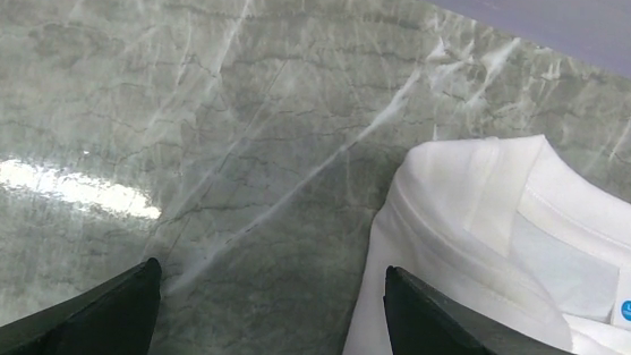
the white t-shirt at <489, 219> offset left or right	right by 86 mm
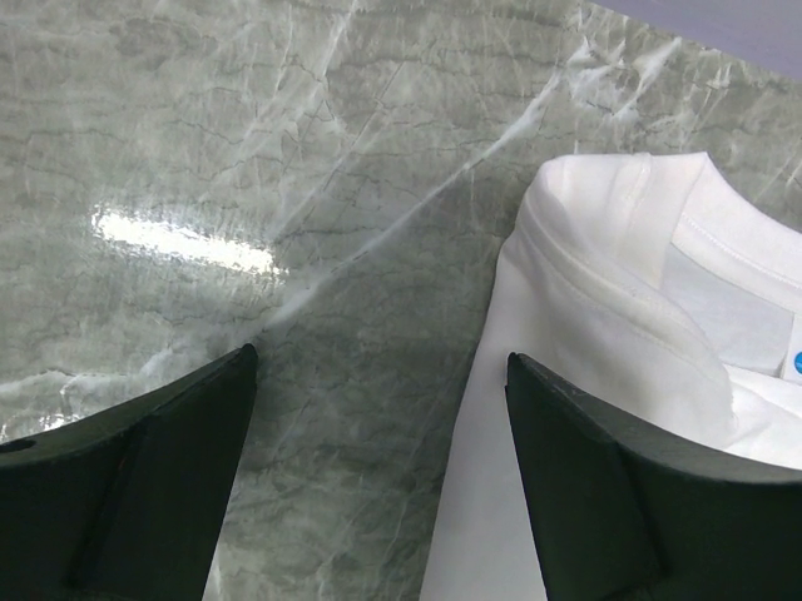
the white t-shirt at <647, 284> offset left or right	right by 80 mm
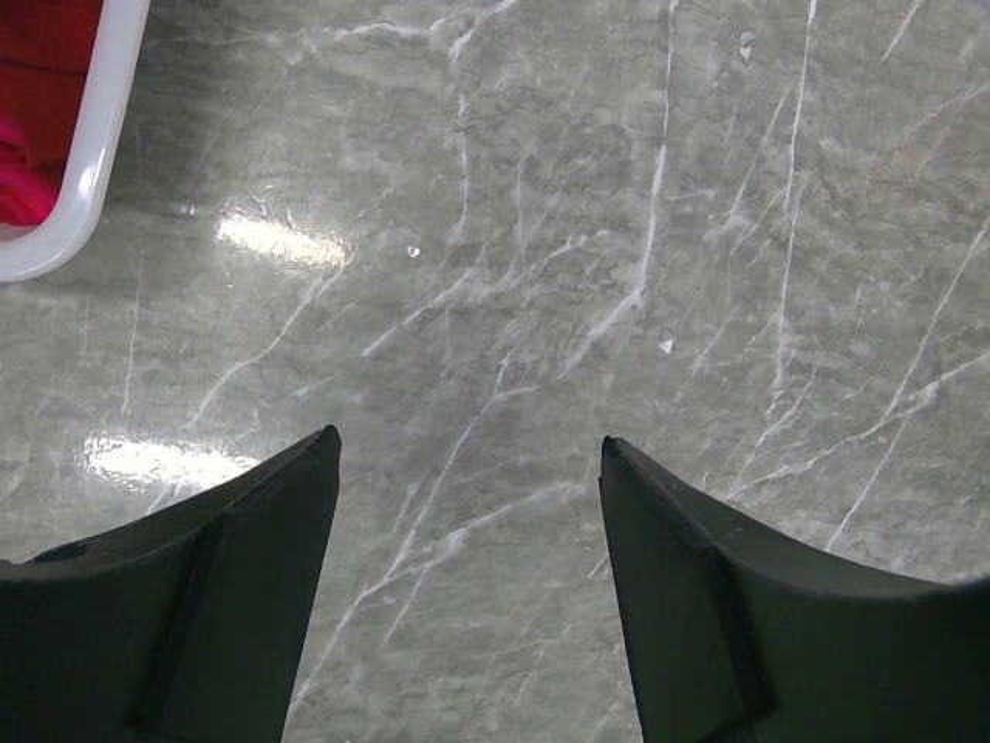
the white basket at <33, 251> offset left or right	left by 161 mm
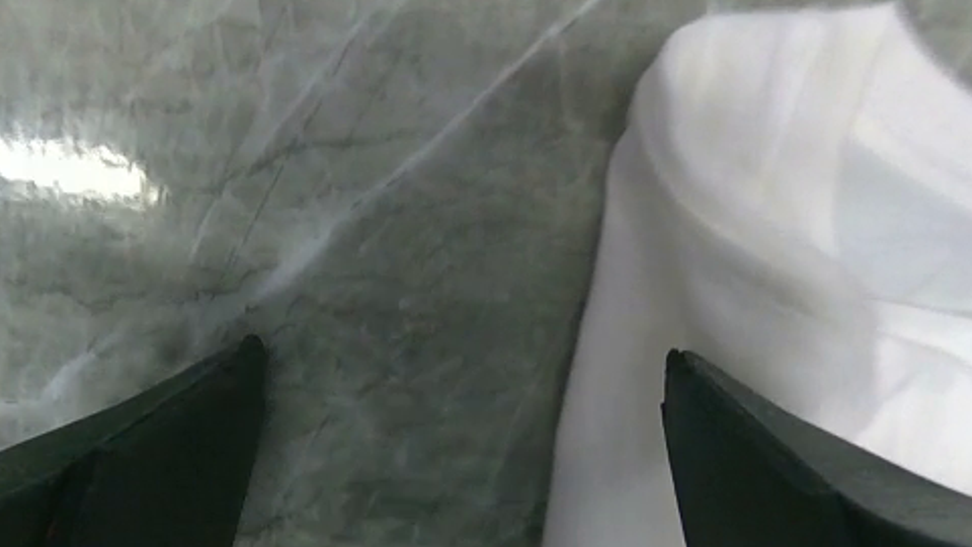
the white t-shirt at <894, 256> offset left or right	right by 106 mm
